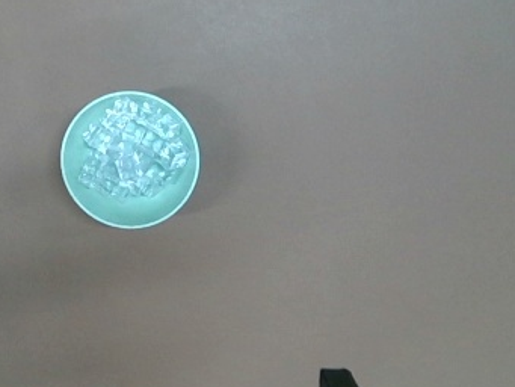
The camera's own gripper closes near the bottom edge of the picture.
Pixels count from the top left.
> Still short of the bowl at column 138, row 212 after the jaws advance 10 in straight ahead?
yes
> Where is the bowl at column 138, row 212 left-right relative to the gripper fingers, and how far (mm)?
left 34 mm
